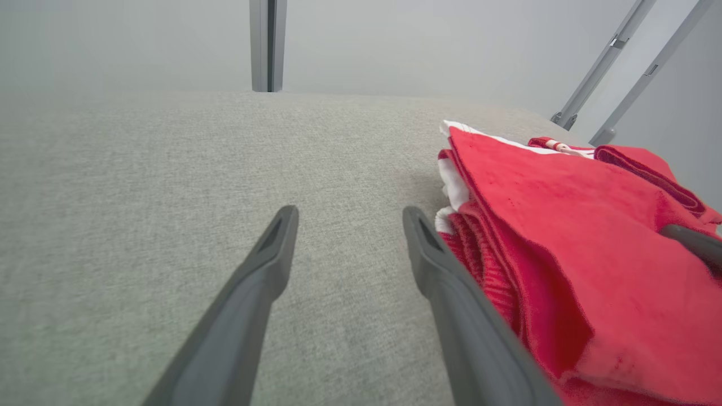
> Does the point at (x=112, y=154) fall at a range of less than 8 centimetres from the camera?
Nope
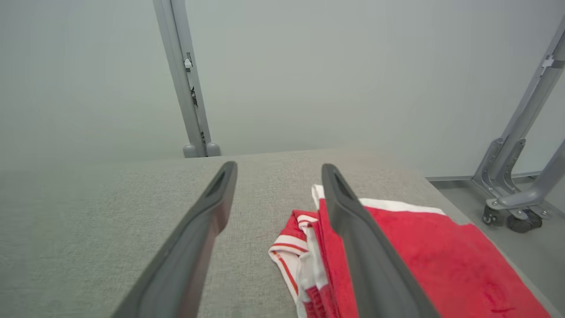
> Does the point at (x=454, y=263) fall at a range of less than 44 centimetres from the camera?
Yep
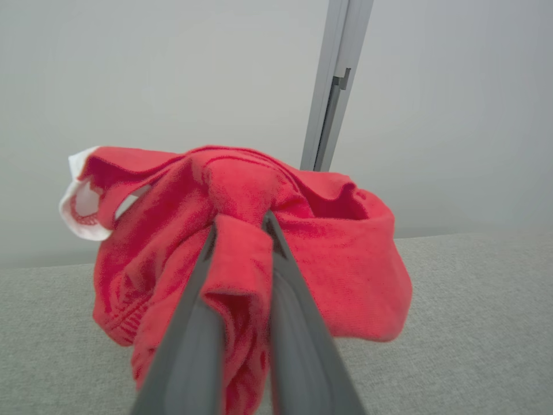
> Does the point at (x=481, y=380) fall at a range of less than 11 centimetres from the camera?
Nope
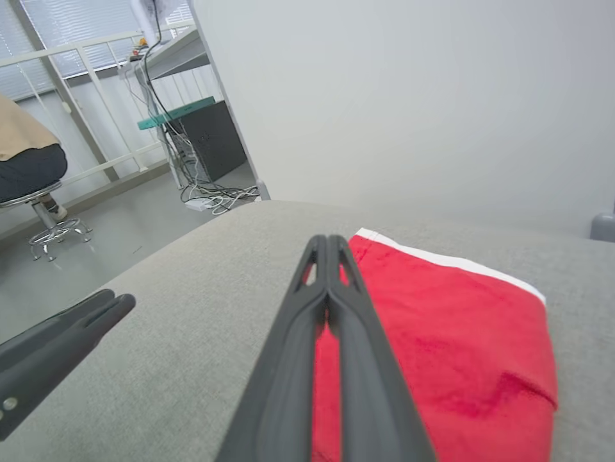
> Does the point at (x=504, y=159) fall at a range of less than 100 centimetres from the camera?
Yep
